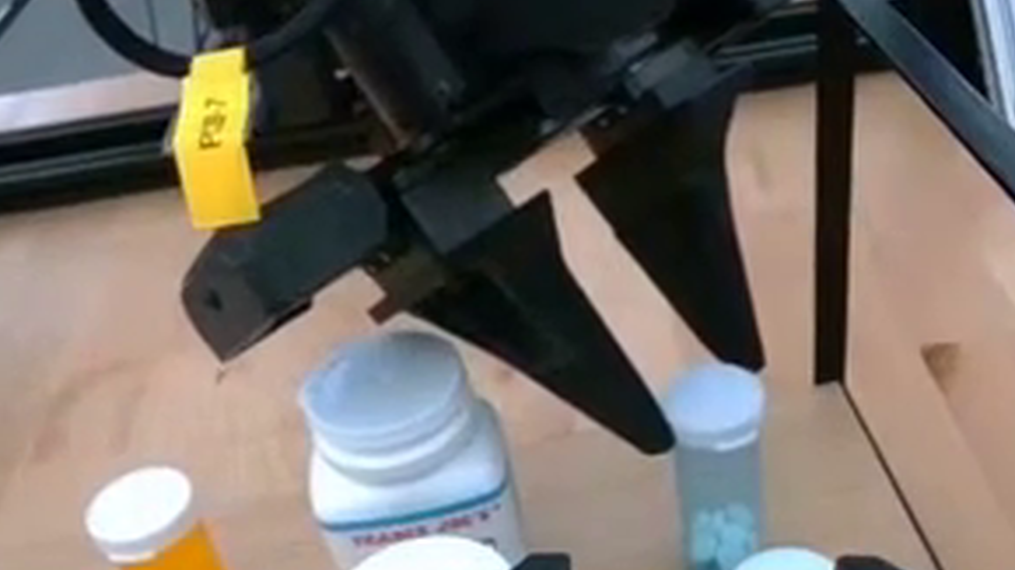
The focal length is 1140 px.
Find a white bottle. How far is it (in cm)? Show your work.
Location: (411, 445)
Opposite edges: (309, 477), (501, 436)
Size in the image = sqrt((501 - 309)^2 + (477 - 436)^2) = 196 px
True size ≈ 4.8 cm
Distance from the camera = focal length * true size / size in the image = 1140 * 4.8 / 196 = 27.9 cm
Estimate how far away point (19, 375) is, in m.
0.53
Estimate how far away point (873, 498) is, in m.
0.34
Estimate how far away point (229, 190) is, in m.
0.22
